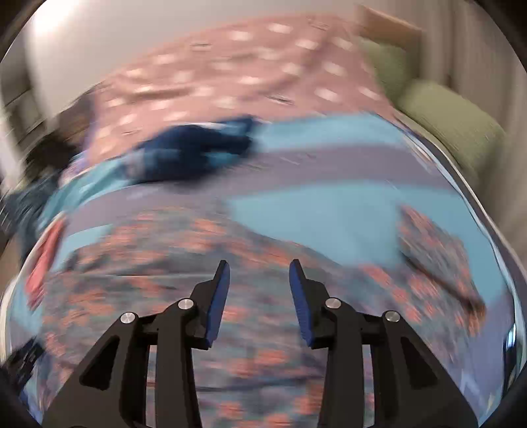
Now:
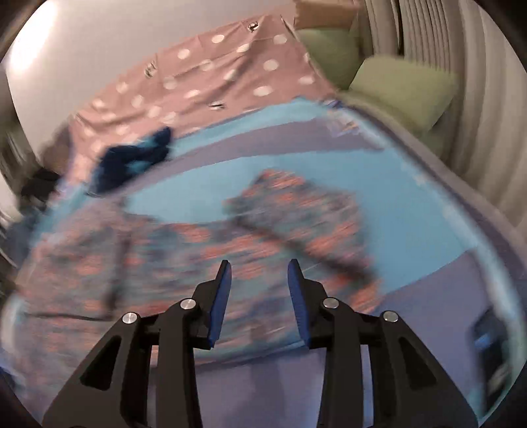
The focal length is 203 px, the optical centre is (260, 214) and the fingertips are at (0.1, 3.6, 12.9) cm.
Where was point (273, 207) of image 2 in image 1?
[422, 246]
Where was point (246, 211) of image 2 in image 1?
[407, 249]
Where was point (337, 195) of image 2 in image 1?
[455, 240]
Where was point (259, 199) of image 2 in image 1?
[414, 238]
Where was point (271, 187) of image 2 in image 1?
[417, 227]
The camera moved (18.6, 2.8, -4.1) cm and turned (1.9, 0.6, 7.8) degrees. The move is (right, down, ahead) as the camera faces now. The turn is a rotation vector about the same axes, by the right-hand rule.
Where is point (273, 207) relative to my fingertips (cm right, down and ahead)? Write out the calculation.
Match in image 1: (422, 246)
Lens distortion: too large to triangulate
Depth by eye ≈ 21.8 cm
Right of the camera = (x - centre x) * depth / focal length = (273 - 260) * 21.8 / 203 = 1.4 cm
Down from the camera = (y - centre y) * depth / focal length = (207 - 214) * 21.8 / 203 = -0.8 cm
From the fingertips = (right, down, depth) - fingertips = (1.4, -0.8, 21.8) - (0.1, 3.6, 12.9) = (1.3, -4.4, 8.9) cm
Between the fingers? no
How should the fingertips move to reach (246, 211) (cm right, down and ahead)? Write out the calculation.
Match in image 1: (407, 249)
Lens distortion: too large to triangulate
Depth by eye ≈ 22.3 cm
Right of the camera = (x - centre x) * depth / focal length = (246 - 260) * 22.3 / 203 = -1.5 cm
Down from the camera = (y - centre y) * depth / focal length = (211 - 214) * 22.3 / 203 = -0.3 cm
From the fingertips = (right, down, depth) - fingertips = (-1.5, -0.3, 22.3) - (0.1, 3.6, 12.9) = (-1.6, -3.9, 9.4) cm
Between the fingers? no
